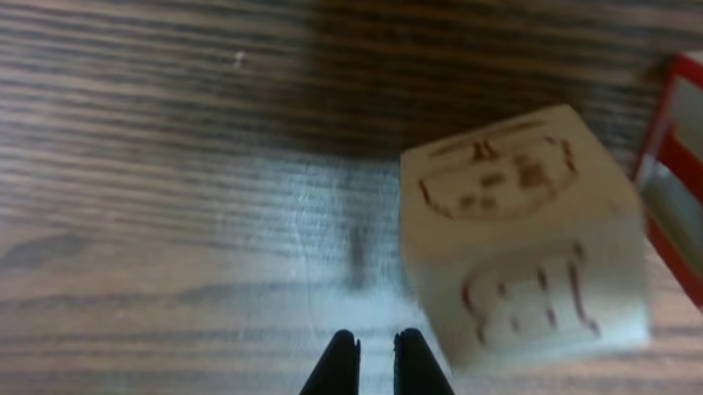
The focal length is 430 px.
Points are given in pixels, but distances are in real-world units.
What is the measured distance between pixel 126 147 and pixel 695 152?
99 mm

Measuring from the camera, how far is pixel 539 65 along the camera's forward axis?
0.069 meters

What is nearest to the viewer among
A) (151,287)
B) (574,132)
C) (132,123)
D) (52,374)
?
(574,132)

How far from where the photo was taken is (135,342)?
0.125 meters

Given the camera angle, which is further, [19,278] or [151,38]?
[19,278]

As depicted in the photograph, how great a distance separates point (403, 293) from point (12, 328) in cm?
11.5

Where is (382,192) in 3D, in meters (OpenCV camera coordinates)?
(0.006, -0.001, 0.087)

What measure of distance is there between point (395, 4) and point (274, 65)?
0.023 meters

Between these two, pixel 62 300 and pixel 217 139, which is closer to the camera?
pixel 217 139

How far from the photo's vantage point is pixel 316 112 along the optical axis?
7.9cm

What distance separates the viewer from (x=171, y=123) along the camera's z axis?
8.3 centimetres

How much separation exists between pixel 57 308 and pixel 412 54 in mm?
117

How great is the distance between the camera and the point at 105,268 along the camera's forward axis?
109mm

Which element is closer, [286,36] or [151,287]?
[286,36]

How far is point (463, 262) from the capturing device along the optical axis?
5.4 cm

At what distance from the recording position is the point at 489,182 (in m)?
0.061

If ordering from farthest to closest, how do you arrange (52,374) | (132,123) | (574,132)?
1. (52,374)
2. (132,123)
3. (574,132)

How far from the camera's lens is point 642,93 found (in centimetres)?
7.0

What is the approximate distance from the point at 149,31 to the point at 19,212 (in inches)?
2.33

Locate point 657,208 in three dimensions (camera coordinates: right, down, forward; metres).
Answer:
(0.052, 0.002, 0.070)

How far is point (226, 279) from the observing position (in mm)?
106

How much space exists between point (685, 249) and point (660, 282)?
0.120 ft

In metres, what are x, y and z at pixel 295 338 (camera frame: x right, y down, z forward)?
(-0.015, 0.038, 0.117)
